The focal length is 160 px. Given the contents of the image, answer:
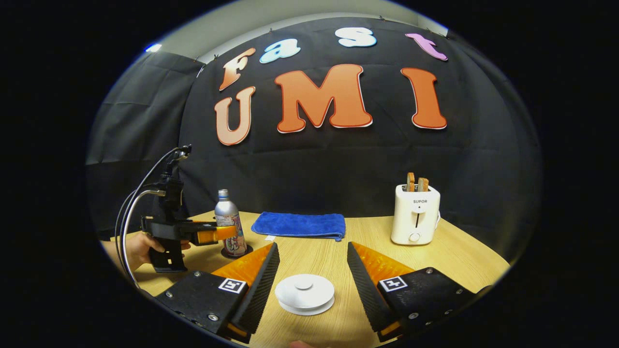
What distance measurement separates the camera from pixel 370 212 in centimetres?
56.2

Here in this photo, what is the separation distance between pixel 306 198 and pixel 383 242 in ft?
1.171

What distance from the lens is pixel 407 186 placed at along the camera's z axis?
39.8cm

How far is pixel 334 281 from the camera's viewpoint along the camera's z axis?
0.772ft

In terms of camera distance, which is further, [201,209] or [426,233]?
[201,209]

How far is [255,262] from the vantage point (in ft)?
0.343

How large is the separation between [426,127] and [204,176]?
1.146 metres

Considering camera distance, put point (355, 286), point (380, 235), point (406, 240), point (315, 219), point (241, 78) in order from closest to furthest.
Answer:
point (355, 286)
point (406, 240)
point (380, 235)
point (315, 219)
point (241, 78)

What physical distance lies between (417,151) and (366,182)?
0.777ft

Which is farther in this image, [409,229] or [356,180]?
[356,180]

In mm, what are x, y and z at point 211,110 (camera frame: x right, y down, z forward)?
(-593, -462, 697)

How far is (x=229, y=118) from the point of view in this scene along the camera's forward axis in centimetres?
65.7

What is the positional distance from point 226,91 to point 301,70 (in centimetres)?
46.7

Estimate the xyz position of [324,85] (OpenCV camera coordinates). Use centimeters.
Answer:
(5.2, -40.4, 49.2)

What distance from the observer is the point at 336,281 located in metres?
0.234

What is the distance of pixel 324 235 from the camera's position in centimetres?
43.8

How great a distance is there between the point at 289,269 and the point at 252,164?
0.526m

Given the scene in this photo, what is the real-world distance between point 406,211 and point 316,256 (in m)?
0.253

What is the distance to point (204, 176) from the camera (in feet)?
2.603

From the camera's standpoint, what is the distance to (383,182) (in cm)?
51.7

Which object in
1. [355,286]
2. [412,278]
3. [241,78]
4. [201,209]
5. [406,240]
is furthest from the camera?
[201,209]

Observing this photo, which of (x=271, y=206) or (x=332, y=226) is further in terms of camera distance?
(x=271, y=206)

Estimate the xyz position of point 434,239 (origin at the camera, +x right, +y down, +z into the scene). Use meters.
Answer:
(0.347, 0.195, 0.296)
